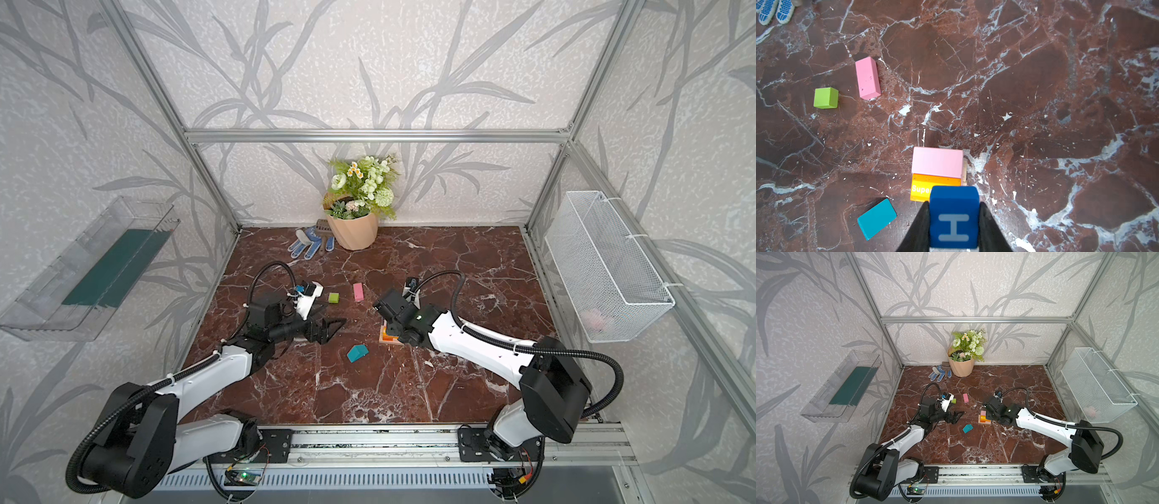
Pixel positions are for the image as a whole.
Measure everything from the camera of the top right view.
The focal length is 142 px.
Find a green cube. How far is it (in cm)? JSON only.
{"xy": [825, 98], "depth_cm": 23.8}
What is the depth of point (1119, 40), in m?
0.20
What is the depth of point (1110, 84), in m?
0.19
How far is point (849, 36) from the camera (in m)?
0.27
